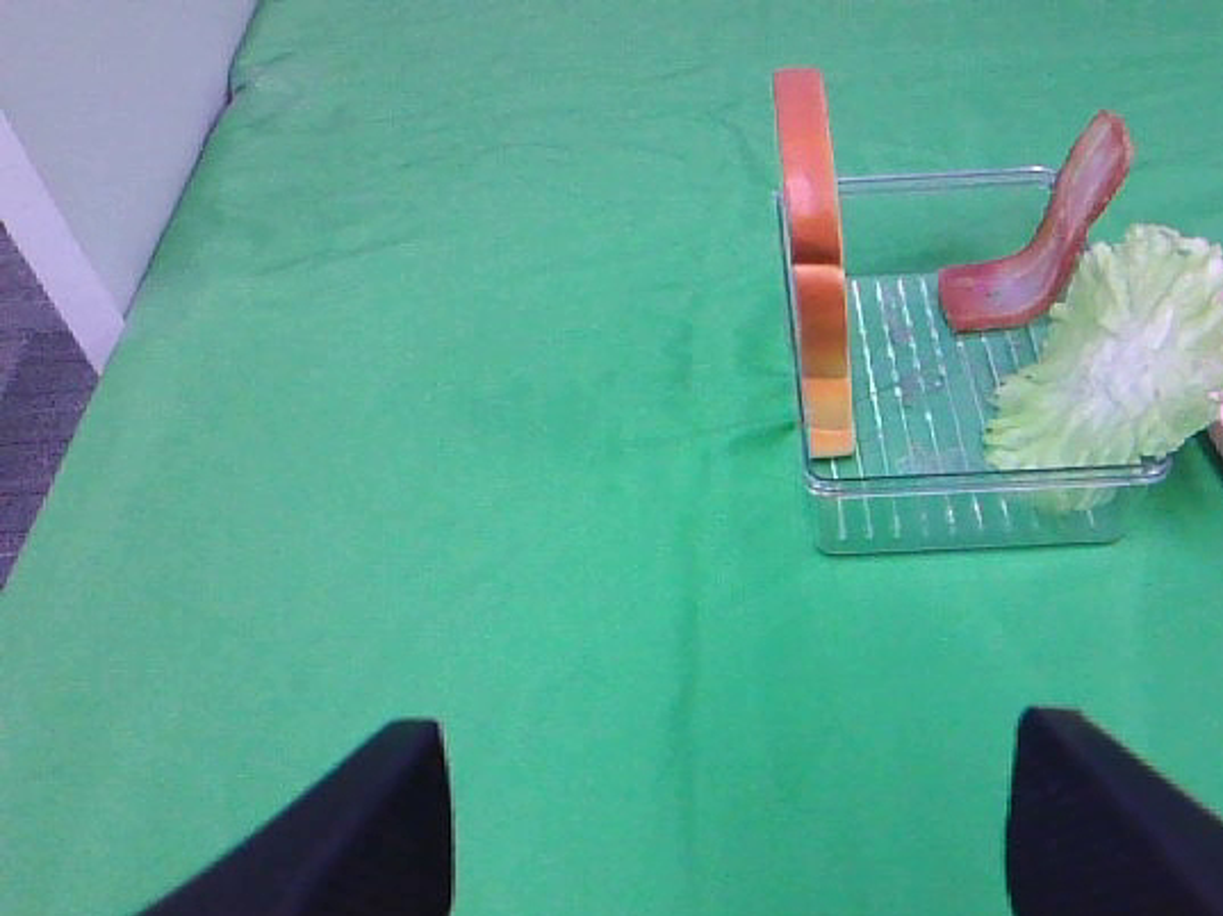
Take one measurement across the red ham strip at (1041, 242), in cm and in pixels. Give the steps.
Physical span ≈ 10.7 cm
Edges: (956, 330), (1133, 149)
Apparent span = √((1133 − 956)² + (330 − 149)²) = 253 px
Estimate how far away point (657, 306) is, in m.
0.55
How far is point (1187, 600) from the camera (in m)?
0.43
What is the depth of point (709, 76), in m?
0.69
